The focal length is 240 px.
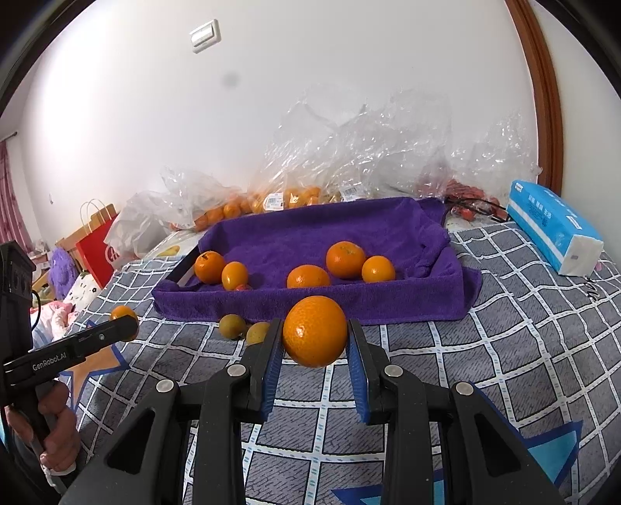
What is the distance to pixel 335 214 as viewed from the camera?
363 mm

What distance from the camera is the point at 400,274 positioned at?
0.23m

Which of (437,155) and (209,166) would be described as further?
(209,166)

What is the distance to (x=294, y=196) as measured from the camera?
44.3cm

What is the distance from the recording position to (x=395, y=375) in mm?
75

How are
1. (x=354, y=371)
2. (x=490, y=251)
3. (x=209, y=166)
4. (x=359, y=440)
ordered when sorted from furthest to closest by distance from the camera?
(x=209, y=166) → (x=490, y=251) → (x=359, y=440) → (x=354, y=371)

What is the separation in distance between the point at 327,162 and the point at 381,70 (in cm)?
24.3

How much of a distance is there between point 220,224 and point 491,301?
0.41 metres

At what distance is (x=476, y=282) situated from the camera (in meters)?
0.19

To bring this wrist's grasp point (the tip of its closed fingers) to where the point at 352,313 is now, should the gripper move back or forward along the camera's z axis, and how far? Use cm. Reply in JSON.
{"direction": "forward", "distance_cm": 6.5}

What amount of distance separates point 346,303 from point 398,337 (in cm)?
5.1

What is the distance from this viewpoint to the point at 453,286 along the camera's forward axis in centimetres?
17.0

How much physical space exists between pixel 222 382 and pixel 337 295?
0.13m

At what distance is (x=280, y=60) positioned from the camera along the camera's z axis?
1.247ft

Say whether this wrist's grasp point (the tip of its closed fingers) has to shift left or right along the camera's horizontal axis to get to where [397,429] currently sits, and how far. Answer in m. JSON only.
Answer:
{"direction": "right", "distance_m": 0.021}

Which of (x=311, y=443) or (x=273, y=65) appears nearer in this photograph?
(x=311, y=443)

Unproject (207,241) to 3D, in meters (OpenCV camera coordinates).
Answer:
(-0.169, -0.037, 0.345)

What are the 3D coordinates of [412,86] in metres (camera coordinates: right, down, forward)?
(0.202, -0.370, 0.362)

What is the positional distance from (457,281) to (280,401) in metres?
0.16

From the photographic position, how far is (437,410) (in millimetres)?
61

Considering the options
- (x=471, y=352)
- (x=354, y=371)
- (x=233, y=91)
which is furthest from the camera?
(x=233, y=91)

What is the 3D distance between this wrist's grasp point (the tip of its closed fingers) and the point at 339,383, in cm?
5.5

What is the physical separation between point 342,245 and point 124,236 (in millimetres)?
668

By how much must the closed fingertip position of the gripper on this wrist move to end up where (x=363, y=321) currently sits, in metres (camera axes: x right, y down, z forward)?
(0.040, 0.011, 0.065)

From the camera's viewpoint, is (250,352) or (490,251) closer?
(250,352)

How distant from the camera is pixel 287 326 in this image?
0.360 feet

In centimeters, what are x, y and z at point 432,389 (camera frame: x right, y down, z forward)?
(4.2, 4.4, 6.9)
